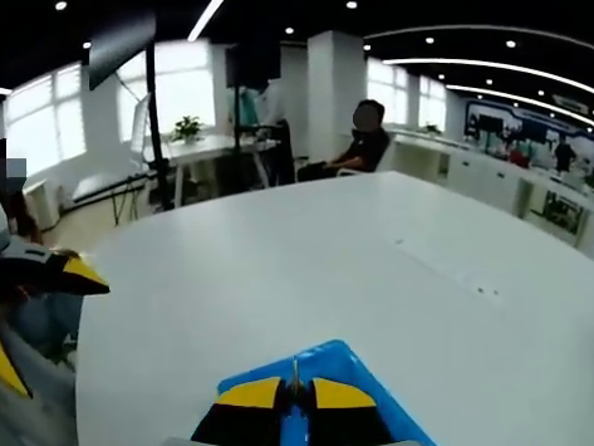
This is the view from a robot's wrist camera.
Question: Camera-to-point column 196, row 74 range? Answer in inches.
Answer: 138.4 inches

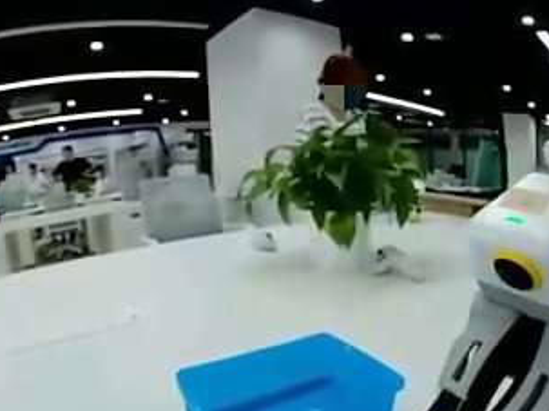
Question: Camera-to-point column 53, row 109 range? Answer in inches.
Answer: 176.6 inches

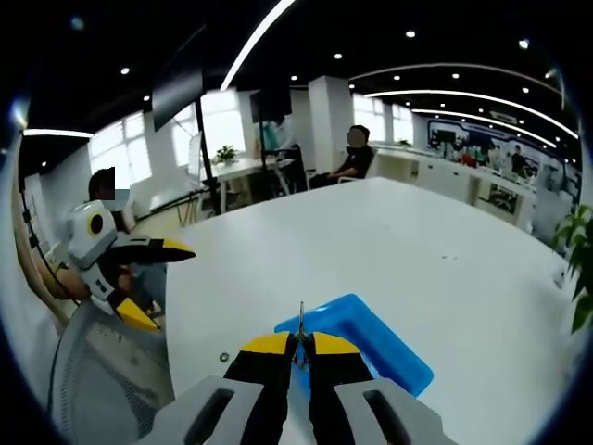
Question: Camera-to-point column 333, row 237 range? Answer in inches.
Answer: 20.0 inches

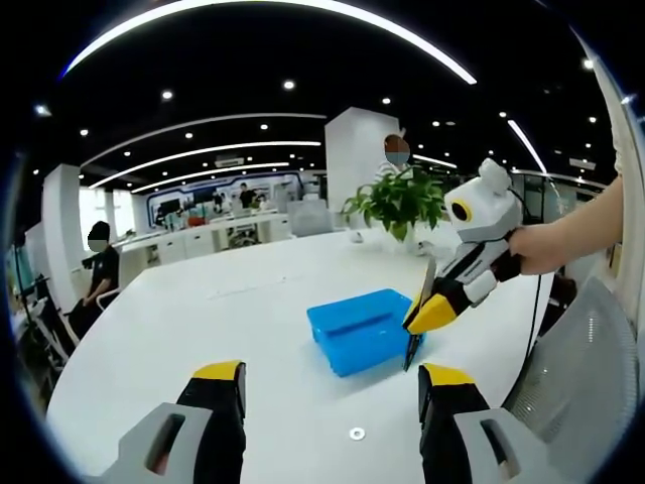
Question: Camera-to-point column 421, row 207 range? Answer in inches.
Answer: 26.2 inches

